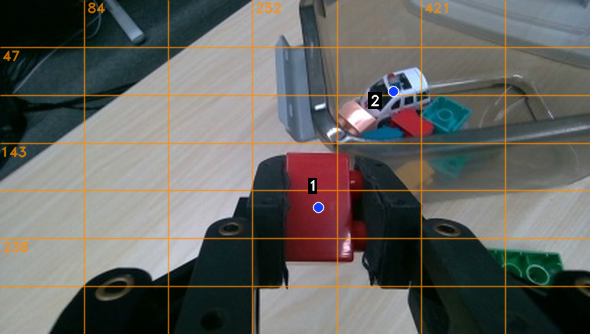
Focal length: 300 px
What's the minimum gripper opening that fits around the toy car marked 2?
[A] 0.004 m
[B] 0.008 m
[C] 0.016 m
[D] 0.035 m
D

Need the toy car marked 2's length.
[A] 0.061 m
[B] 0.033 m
A

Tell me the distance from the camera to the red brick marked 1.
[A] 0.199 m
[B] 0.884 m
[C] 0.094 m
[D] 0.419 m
C

